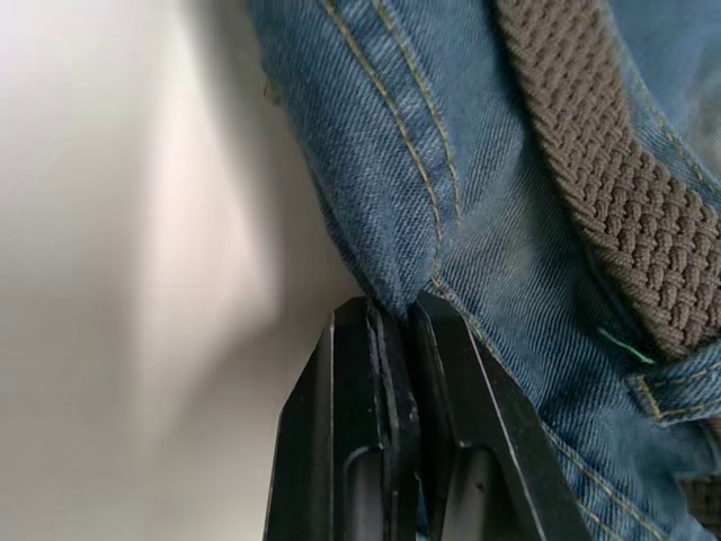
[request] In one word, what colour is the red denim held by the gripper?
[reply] Blue
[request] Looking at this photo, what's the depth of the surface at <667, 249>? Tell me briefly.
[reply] Around 9.7 centimetres.
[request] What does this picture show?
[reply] A black gripper is pinching a piece of blue denim clothing that has a brown braided belt, with a pale surface on the left.
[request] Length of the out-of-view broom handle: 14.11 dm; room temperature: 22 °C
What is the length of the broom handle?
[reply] 14.11 dm
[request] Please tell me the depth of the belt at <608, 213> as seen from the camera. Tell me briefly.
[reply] Close to 10.1 centimetres.
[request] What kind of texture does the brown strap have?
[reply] Braided, woven texture
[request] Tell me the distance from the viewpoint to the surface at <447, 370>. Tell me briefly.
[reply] 6.6 centimetres or so.
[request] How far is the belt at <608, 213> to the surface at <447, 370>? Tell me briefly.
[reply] Around 6.3 centimetres, point to point.
